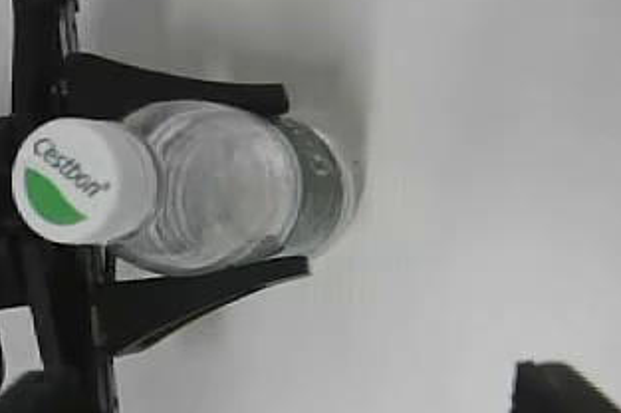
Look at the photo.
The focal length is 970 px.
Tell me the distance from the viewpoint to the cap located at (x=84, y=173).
24.3 cm

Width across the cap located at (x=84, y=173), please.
3.6 cm

